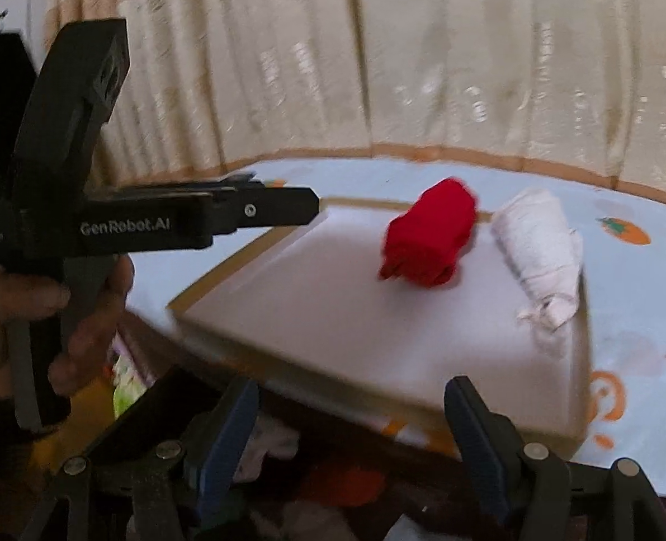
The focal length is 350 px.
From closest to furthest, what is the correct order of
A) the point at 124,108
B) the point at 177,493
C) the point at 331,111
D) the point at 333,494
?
1. the point at 177,493
2. the point at 333,494
3. the point at 331,111
4. the point at 124,108

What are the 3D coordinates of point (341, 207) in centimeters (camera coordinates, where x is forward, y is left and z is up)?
(44.8, -1.1, 8.2)

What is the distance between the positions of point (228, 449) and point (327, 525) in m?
0.224

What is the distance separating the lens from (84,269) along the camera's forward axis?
0.404 feet

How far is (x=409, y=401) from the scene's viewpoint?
167mm

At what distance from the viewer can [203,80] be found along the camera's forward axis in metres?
0.784

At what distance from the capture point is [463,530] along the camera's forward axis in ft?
0.725

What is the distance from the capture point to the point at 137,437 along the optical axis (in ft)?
0.969

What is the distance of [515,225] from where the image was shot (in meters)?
0.269

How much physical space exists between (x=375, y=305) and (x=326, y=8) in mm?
628

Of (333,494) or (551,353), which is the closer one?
(551,353)

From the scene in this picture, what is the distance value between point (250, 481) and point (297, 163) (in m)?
0.685

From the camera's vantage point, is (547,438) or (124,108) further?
(124,108)

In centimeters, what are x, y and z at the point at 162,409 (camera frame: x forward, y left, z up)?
(32.6, 19.2, -15.0)

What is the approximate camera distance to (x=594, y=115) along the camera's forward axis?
42.3cm

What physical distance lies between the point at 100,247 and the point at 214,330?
0.149 meters

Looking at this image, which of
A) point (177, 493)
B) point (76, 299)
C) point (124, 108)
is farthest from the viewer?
point (124, 108)

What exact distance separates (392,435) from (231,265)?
0.222 meters

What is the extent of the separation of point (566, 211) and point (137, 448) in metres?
0.623

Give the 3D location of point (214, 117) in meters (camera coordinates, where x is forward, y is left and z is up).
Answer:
(0.847, 0.330, 0.426)

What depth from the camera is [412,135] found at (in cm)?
65.3

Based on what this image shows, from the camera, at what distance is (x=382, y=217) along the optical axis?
1.367ft

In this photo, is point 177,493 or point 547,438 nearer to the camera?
point 177,493
